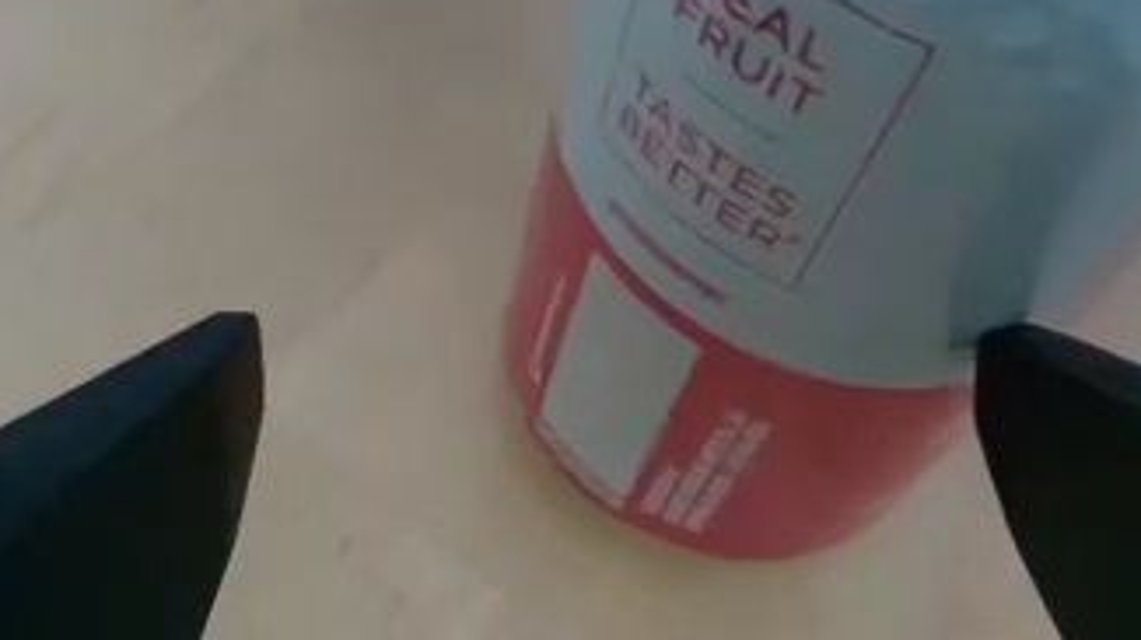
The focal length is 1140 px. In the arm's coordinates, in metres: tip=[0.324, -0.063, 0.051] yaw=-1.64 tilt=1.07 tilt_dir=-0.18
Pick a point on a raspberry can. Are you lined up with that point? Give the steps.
Raspberry can: pixel (957, 47)
Spot straight below the gripper: (508, 583)
Gap right in the picture ≈ 0.015 m
Gap up in the picture ≈ 0.002 m
Picture right, in the arm's axes = (cos(yaw), sin(yaw)) = (cos(-1.64), sin(-1.64)) = (-0.069, -0.998)
Picture up, in the arm's axes = (-sin(yaw), cos(yaw)) = (0.998, -0.069)
Move = gap right × picture right + gap up × picture up = 0.015 × (-0.069, -0.998) + 0.002 × (0.998, -0.069) = (0.001, -0.015) m
Target = tip + move = (0.324, -0.063) + (0.001, -0.015) = (0.325, -0.078) m
Length of the move = √(0.001² + (-0.015)²) = 0.015 m
Lined up (within 0.02 m)? 0.015 < 0.02, so yes
